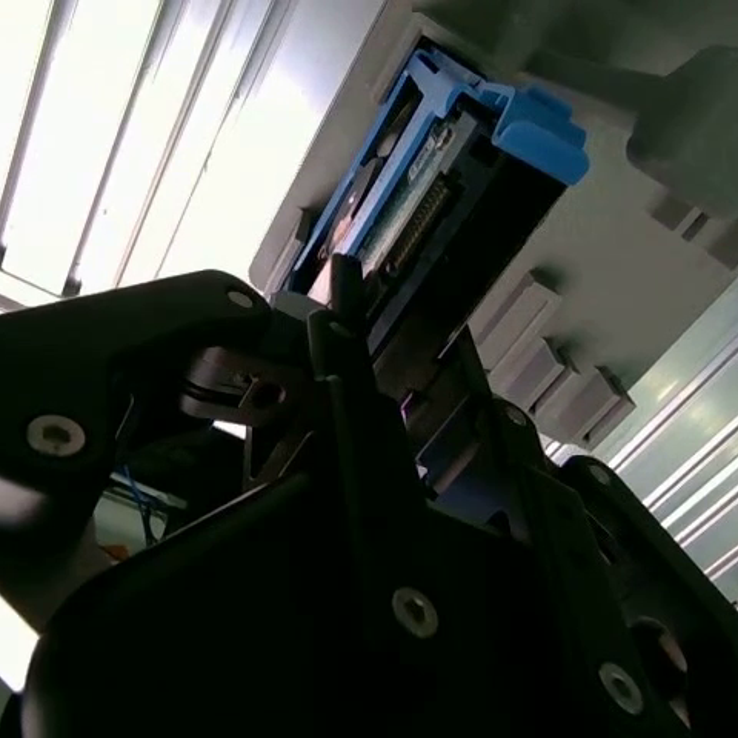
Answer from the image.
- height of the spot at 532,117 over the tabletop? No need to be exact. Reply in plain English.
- Its height is 163 millimetres.
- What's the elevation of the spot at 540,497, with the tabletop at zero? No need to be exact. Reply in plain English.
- It's 212 millimetres up.
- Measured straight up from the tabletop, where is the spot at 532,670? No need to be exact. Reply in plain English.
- Its height is 241 millimetres.
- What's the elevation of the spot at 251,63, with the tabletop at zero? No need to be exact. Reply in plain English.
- Its height is 0 millimetres.
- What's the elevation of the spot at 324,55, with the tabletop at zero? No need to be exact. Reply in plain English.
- Its height is 0 millimetres.
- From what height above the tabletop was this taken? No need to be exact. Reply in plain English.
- The camera is at 285 millimetres.
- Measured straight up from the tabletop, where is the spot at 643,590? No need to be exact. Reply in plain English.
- Its height is 215 millimetres.
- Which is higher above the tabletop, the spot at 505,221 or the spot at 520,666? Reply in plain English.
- The spot at 520,666 is higher.
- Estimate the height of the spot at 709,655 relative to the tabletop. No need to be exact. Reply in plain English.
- It's 228 millimetres up.
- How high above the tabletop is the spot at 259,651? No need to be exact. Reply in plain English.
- Its height is 247 millimetres.
